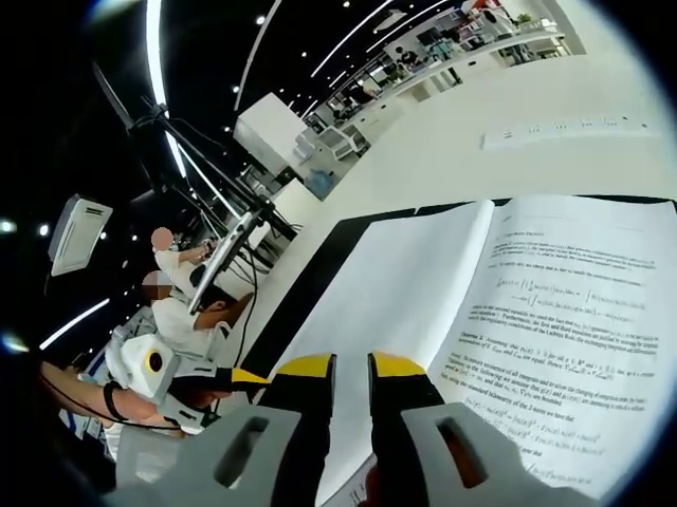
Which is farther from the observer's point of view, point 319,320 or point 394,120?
point 394,120

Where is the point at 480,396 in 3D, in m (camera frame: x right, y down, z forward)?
(0.067, 0.070, 0.082)

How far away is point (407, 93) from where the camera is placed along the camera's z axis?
6.650ft

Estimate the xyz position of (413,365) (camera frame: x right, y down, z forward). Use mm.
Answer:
(32, 52, 95)

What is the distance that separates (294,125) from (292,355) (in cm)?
479.1

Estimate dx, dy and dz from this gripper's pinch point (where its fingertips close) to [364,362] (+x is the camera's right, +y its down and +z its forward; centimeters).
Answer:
(0.9, 1.9, 3.3)

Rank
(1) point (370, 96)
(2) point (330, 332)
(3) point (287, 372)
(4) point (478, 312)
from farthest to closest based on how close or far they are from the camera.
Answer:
(1) point (370, 96), (2) point (330, 332), (4) point (478, 312), (3) point (287, 372)

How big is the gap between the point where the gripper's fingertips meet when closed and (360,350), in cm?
4.8

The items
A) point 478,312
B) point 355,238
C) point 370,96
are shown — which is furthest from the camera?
point 370,96

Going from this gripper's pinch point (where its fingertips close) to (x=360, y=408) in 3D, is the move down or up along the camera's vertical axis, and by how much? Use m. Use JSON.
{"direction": "down", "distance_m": 0.042}

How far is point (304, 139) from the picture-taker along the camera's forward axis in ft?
10.89

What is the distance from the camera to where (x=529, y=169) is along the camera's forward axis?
155 mm

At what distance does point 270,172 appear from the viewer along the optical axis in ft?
14.62

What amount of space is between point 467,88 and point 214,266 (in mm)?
870

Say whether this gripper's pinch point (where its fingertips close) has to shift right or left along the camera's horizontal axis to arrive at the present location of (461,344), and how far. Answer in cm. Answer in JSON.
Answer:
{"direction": "right", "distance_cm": 6.2}

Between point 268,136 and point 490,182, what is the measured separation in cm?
455.5

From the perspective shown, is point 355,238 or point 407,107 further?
point 407,107

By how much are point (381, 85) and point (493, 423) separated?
554.3 cm

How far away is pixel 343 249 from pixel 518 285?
0.25m

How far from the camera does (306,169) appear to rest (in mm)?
4071

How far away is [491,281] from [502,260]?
0.057 ft

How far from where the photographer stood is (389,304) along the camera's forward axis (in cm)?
18.4

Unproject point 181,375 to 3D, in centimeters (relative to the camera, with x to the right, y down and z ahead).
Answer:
(-20.3, 14.4, 18.9)

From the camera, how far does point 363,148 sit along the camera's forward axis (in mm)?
2934

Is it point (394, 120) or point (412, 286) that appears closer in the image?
point (412, 286)

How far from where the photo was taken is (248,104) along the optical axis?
3.54 m

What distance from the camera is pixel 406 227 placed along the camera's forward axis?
0.797 ft
